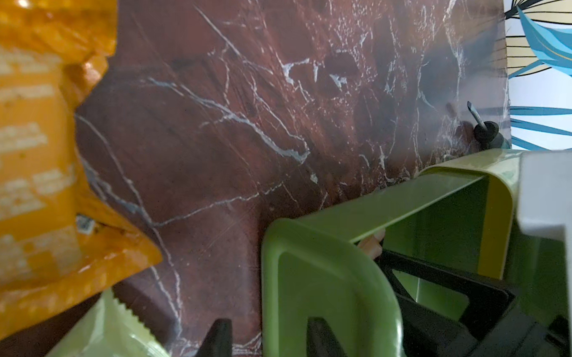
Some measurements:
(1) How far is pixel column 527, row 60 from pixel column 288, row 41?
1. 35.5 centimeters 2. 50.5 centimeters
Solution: 2. 50.5 centimeters
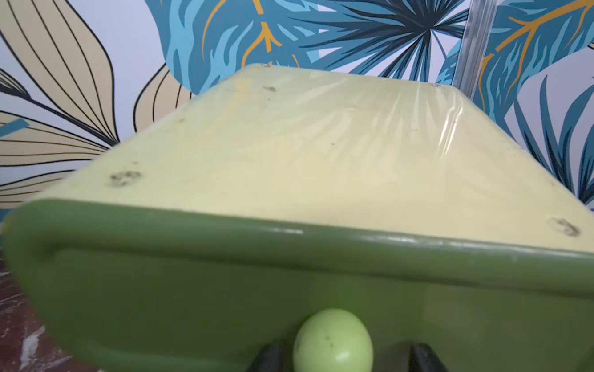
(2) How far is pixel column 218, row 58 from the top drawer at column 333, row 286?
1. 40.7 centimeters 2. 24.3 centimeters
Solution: 1. 40.7 centimeters
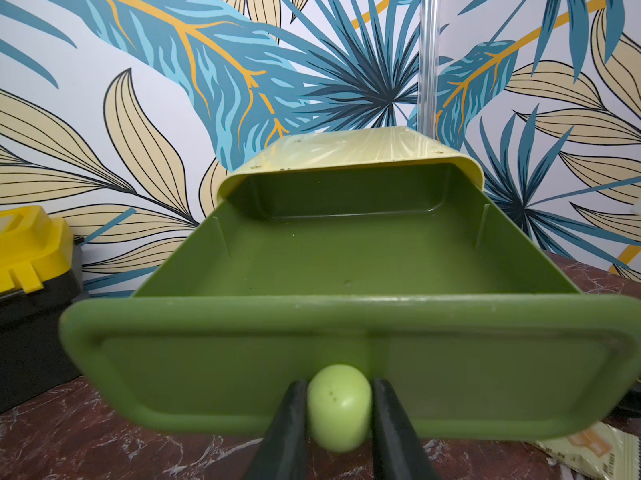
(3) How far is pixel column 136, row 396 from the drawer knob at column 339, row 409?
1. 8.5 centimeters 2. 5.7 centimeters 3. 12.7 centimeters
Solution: 1. 8.5 centimeters
